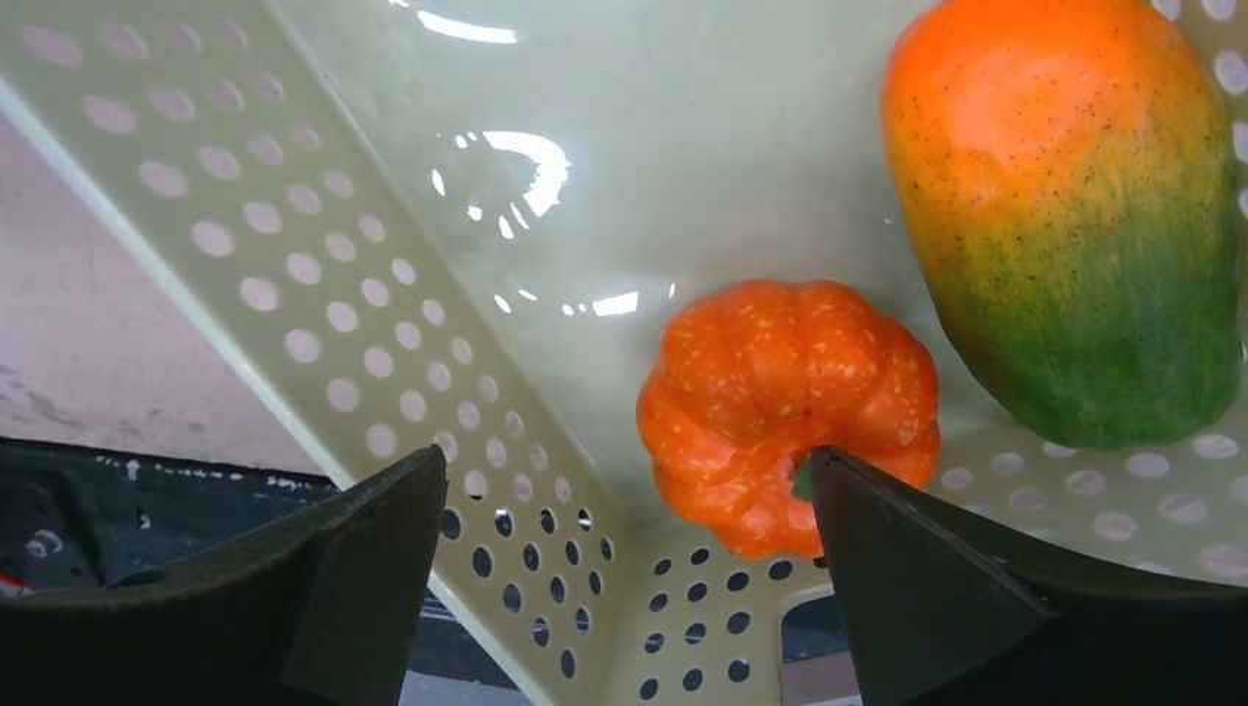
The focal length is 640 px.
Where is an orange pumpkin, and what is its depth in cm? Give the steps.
Pixel: (791, 374)
Endpoints: (638, 422), (935, 414)
Apparent size = √((935 - 638)² + (422 - 414)²) = 297 px
Physical size ≈ 7.5 cm
Distance from the camera = focal length · physical size / apparent size = 640 · 7.5 / 297 = 16.2 cm
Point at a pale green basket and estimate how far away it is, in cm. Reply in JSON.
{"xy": [262, 131], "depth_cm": 16.3}
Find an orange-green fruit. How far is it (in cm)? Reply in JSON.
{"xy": [1054, 111], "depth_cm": 11.5}
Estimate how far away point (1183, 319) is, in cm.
12.8
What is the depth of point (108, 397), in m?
0.269
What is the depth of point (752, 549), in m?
0.175
